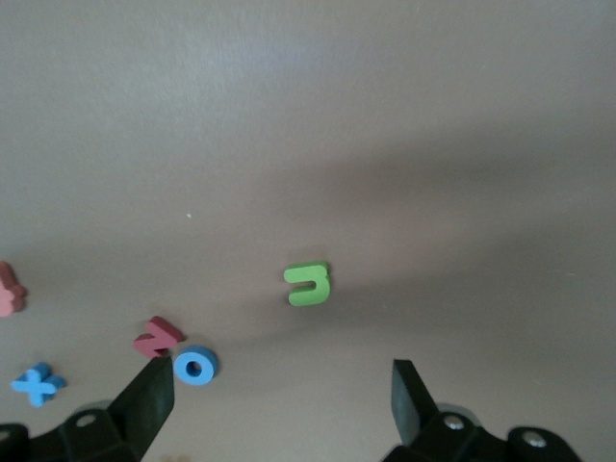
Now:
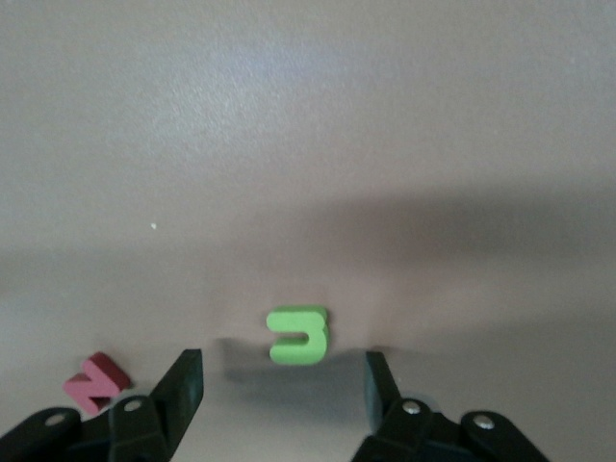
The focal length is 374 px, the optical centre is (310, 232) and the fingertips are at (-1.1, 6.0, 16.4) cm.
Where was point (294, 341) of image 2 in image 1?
[305, 288]
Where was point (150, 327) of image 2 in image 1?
[194, 292]
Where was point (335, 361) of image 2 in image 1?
[338, 299]
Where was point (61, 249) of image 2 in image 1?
[115, 241]
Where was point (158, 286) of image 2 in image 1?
[196, 260]
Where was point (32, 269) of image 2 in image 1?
[93, 259]
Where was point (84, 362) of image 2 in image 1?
[147, 324]
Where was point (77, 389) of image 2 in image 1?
[144, 345]
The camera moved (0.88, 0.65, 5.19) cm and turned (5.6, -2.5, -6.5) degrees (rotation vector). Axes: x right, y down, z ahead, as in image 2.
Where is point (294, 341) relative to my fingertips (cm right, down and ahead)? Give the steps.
In image 1: (305, 288)
Lens distortion: small
Corrected for the turn = (305, 288) rotated by (-5.6, 2.5, 6.5) degrees = (313, 326)
Disparity in x = 313 - 294 = 19 px
Pixels from centre = 313 - 310 = 3 px
Depth = (focal length * move right - pixels from centre * move ahead) / disparity = (374 * 0.88 - 3 * 5.19) / 19 = (329.12 - 15.57) / 19 = 313.55 / 19 = 16.5 cm
Right of the camera = (x - centre x) * depth / focal length = (294 - 310) * 16.5 / 374 = -0.7 cm
Down from the camera = (y - centre y) * depth / focal length = (341 - 232) * 16.5 / 374 = 4.8 cm
Offset = (right, down, depth) - fingertips = (-0.7, 4.8, 16.5) - (-1.1, 6.0, 16.4) = (0.4, -1.2, 0.1) cm
Between the fingers? maybe
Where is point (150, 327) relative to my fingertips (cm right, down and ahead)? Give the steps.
In image 1: (194, 292)
Lens distortion: small
Corrected for the turn = (194, 292) rotated by (-5.6, 2.5, 6.5) degrees = (202, 316)
Disparity in x = 202 - 150 = 52 px
Pixels from centre = 202 - 310 = -108 px
Depth = (focal length * move right - pixels from centre * move ahead) / disparity = (374 * 0.88 - (-108) * 5.19) / 52 = (329.12 - (-560.52)) / 52 = 889.64 / 52 = 17.1 cm
Right of the camera = (x - centre x) * depth / focal length = (150 - 310) * 17.1 / 374 = -7.3 cm
Down from the camera = (y - centre y) * depth / focal length = (327 - 232) * 17.1 / 374 = 4.3 cm
Offset = (right, down, depth) - fingertips = (-7.3, 4.3, 17.1) - (-1.1, 6.0, 16.4) = (-6.2, -1.7, 0.7) cm
Between the fingers? no
